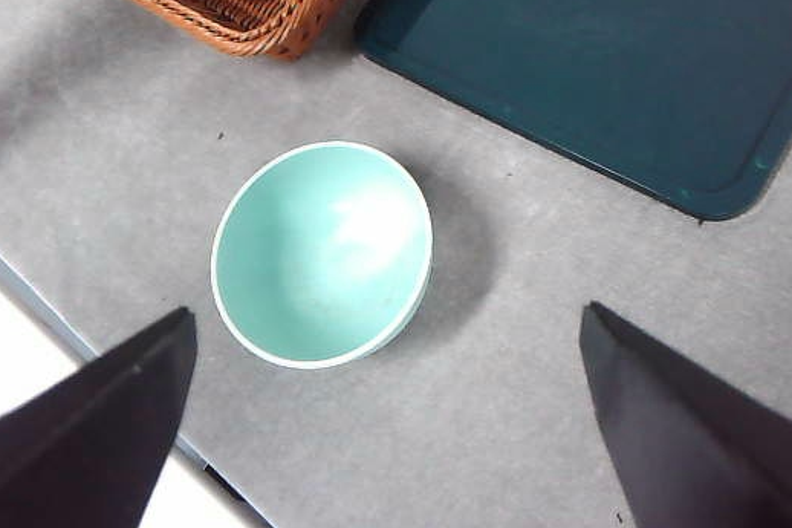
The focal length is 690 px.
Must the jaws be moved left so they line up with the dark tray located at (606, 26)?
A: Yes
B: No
B
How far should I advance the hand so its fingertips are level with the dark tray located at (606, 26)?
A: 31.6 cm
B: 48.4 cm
A
